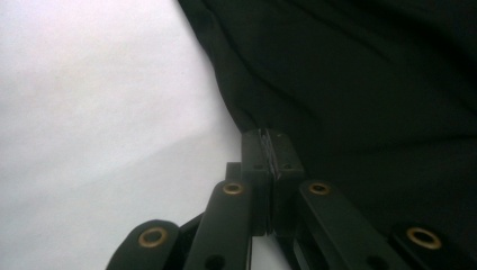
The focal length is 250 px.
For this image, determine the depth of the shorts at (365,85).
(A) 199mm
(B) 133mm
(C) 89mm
(B)
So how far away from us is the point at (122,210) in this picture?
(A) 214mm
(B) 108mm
(B)
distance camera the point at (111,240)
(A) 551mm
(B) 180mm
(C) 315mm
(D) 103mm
(D)
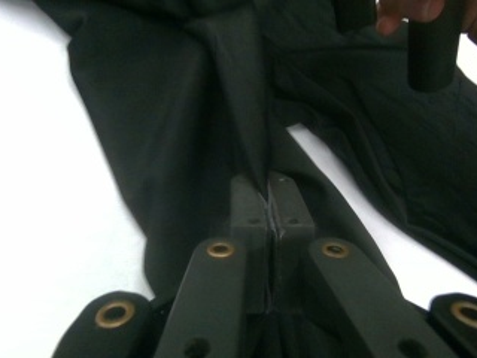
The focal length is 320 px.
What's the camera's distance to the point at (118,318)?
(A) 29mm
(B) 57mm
(B)
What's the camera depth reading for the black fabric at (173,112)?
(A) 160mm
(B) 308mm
(A)
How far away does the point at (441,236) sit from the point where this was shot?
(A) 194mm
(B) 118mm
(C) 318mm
(A)
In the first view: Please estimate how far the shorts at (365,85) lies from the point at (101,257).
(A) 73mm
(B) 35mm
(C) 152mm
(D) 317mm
(C)
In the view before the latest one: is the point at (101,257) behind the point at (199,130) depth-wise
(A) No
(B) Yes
(A)
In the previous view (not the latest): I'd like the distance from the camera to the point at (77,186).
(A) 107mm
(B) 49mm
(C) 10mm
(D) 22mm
(A)
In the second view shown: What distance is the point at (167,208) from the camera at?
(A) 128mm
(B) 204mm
(A)
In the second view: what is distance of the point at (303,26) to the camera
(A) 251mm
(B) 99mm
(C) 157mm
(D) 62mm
(A)
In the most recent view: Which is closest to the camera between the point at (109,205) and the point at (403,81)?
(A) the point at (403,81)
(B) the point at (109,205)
(B)
